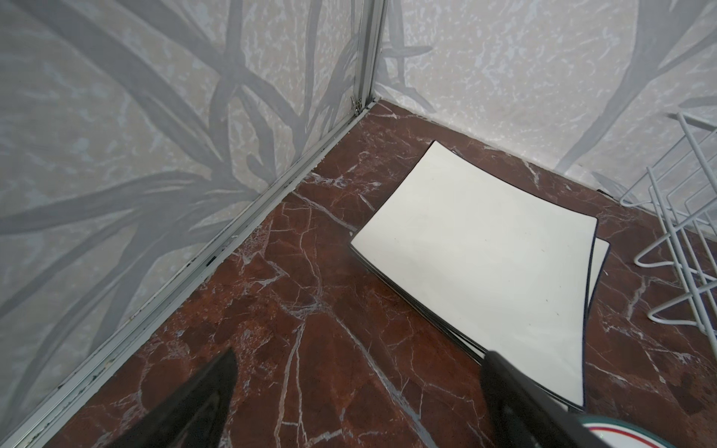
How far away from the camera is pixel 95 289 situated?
22.5 centimetres

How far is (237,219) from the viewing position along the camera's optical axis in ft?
1.136

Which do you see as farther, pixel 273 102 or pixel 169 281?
pixel 273 102

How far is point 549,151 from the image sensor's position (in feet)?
1.456

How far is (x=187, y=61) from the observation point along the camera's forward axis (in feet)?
0.707

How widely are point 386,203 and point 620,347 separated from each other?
0.284 metres

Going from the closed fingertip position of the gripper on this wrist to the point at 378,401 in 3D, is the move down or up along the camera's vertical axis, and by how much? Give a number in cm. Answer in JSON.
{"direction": "down", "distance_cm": 8.9}

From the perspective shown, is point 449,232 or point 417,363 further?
point 449,232

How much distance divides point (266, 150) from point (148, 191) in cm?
15.5

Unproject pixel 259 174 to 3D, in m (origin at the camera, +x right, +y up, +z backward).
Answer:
(-0.141, 0.064, -0.360)

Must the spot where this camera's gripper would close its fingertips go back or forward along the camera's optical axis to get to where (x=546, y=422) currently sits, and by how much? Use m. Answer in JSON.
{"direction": "back", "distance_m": 0.032}

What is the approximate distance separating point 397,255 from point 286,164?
0.255m

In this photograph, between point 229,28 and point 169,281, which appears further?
point 169,281

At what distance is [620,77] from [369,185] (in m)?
0.376

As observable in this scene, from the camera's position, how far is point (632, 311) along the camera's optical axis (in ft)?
0.951

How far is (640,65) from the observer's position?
33.2cm

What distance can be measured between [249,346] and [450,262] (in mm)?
200

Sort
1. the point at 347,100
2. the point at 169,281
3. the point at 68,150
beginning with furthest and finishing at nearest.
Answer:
1. the point at 347,100
2. the point at 169,281
3. the point at 68,150

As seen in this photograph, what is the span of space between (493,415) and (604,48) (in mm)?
474

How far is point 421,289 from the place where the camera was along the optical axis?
226 mm

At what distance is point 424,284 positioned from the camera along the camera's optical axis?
9.06 inches

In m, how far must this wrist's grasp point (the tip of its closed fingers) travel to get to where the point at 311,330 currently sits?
0.155

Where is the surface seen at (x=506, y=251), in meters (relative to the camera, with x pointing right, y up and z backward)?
(0.158, -0.028, -0.267)

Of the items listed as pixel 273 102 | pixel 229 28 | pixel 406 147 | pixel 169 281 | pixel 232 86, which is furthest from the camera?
pixel 406 147

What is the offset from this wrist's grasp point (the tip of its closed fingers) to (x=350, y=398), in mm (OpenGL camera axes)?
(-5, -87, -116)

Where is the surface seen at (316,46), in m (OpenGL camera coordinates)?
(-0.058, 0.233, -0.354)

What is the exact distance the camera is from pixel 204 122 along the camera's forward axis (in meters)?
0.255
